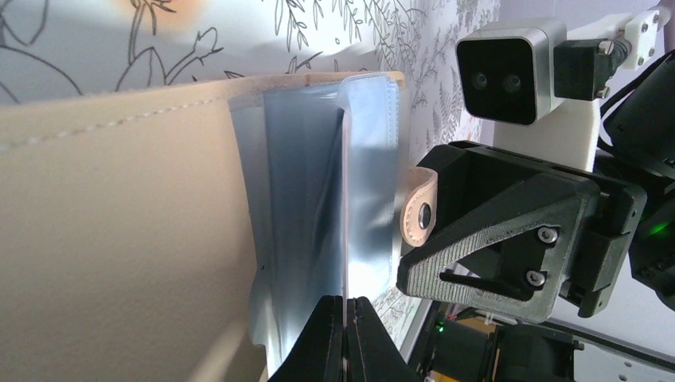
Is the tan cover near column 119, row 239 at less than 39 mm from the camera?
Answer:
nope
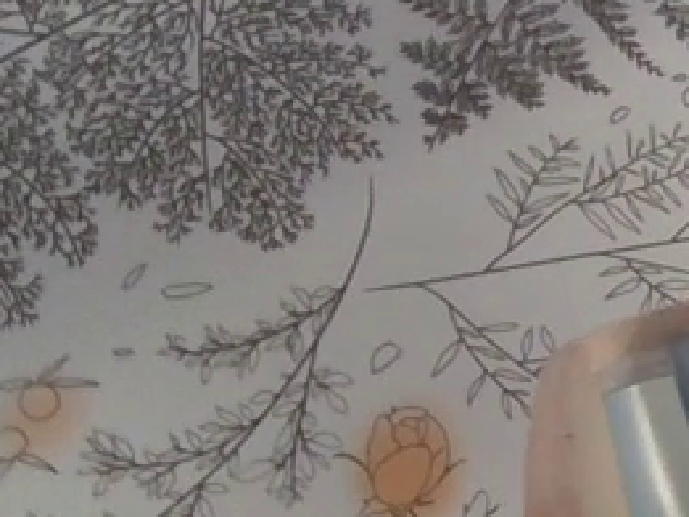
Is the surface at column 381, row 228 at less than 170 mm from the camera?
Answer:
nope
